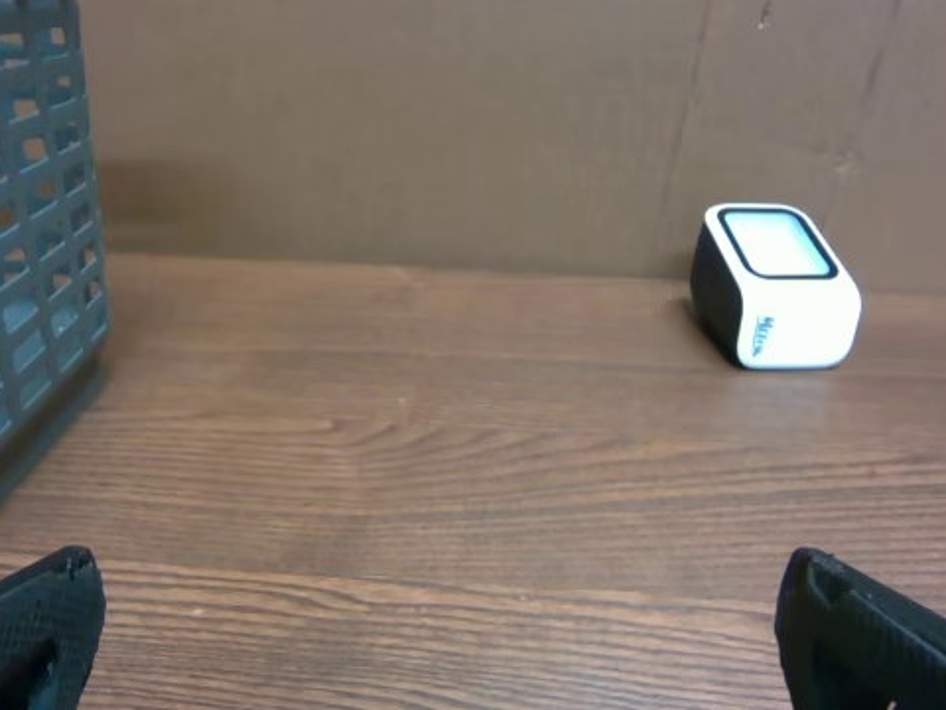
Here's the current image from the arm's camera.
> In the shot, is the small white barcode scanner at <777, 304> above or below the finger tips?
Above
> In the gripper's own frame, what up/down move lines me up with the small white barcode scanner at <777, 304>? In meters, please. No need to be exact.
0.09 m down
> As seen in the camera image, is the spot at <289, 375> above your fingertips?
Yes
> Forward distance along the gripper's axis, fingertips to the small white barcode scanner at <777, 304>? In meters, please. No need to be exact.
0.35 m
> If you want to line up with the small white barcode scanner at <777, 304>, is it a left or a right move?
Right
